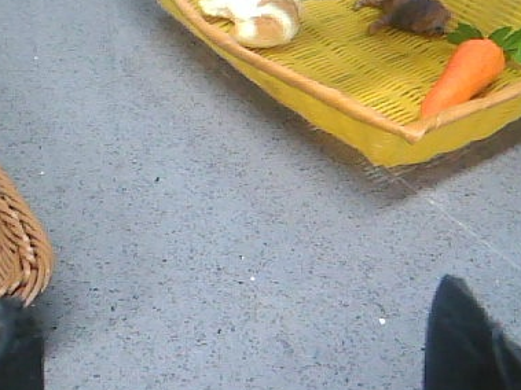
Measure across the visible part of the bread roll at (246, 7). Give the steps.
Physical size ≈ 9.5 cm
Opposite edges: (200, 1), (300, 16)
Size in pixels = √((300 − 200)² + (16 − 1)²) = 101 px
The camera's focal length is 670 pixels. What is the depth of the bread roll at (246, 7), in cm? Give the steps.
Distance from the camera = focal length × physical size / size in pixels = 670 × 9.5 / 101 = 63.0 cm
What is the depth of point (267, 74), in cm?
48.3
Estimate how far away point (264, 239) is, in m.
0.434
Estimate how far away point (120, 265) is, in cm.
40.7
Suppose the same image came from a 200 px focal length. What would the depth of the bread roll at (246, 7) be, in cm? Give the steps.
Distance from the camera = focal length × physical size / size in pixels = 200 × 9.5 / 101 = 18.8 cm
